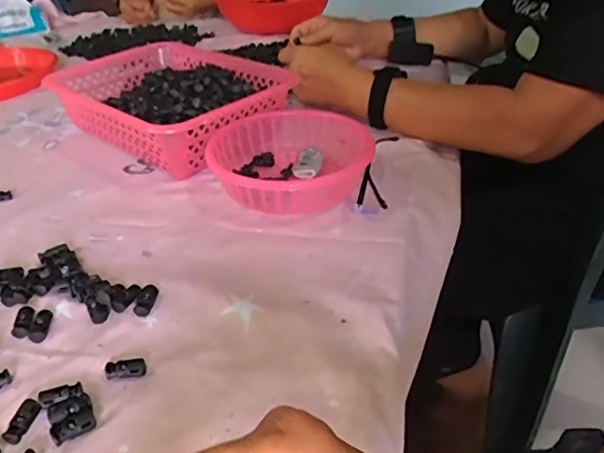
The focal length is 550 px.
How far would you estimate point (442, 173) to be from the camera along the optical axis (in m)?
0.62

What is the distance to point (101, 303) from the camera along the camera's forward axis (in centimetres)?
42.7

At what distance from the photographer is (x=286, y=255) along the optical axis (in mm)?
488

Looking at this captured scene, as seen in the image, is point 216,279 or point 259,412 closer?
point 259,412

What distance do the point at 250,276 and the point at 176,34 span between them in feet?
2.51

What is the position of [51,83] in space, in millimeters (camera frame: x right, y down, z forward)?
(-319, -183, 687)

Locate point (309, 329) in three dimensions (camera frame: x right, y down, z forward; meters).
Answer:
(0.006, 0.076, 0.411)

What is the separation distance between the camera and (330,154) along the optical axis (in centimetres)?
62.6

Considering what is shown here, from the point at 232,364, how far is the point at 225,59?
18.79 inches

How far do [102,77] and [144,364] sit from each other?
20.12 inches

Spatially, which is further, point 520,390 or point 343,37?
point 343,37

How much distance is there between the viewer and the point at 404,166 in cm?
61.1

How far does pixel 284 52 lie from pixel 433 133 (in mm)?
241

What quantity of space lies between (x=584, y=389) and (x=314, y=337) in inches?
26.90

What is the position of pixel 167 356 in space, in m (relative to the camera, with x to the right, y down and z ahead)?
(-0.097, 0.094, 0.392)

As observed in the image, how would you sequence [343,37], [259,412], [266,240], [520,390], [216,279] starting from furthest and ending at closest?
[343,37]
[520,390]
[266,240]
[216,279]
[259,412]

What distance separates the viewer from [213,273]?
1.523ft

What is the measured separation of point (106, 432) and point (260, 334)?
0.410 ft

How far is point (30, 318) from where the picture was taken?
422mm

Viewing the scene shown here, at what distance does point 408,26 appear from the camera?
0.86 meters

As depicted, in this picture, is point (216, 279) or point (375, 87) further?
point (375, 87)

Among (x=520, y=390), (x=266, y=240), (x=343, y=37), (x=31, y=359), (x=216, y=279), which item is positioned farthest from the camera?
(x=343, y=37)

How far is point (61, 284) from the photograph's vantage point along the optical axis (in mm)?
452
